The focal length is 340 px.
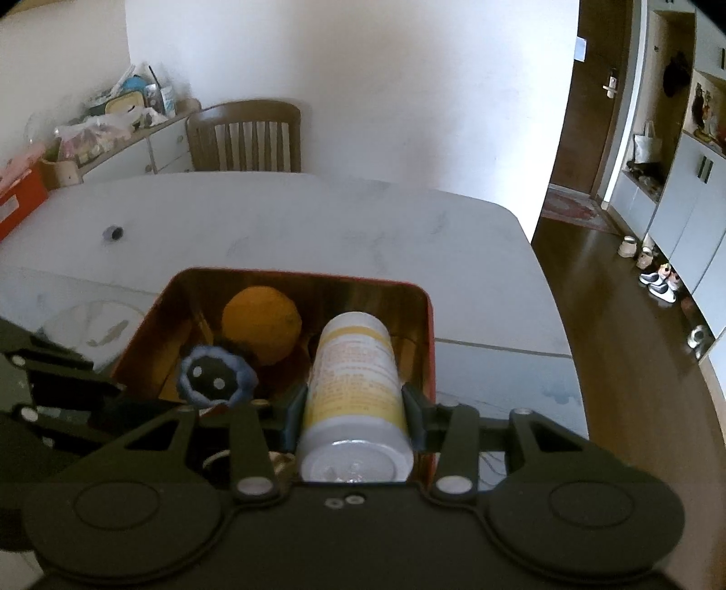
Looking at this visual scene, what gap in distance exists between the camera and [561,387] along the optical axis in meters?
0.227

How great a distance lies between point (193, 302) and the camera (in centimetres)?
24.1

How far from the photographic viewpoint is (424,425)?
10.1 centimetres

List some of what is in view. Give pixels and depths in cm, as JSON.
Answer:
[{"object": "red tin box", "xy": [427, 326], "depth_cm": 19.2}, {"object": "small tube", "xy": [112, 233], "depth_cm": 37.6}, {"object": "wooden chair", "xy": [244, 135], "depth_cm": 103.7}]

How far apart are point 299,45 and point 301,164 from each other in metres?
0.445

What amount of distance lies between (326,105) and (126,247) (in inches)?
34.32

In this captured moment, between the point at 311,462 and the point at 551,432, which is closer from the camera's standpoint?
the point at 551,432

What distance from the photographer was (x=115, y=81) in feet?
2.717

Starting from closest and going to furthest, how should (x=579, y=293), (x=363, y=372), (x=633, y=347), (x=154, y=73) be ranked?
(x=363, y=372)
(x=154, y=73)
(x=633, y=347)
(x=579, y=293)

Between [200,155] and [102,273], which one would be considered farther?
[200,155]

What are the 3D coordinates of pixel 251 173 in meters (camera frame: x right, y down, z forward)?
(-0.170, -0.225, 0.506)

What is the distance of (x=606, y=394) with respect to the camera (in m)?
1.025

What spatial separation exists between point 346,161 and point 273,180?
0.705 metres

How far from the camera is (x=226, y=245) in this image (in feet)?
1.180

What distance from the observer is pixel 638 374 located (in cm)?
107.8

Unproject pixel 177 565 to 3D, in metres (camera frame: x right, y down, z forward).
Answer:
(-0.025, 0.036, 0.033)

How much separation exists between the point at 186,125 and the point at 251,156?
282 millimetres

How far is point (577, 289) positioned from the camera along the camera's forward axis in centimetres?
145.4
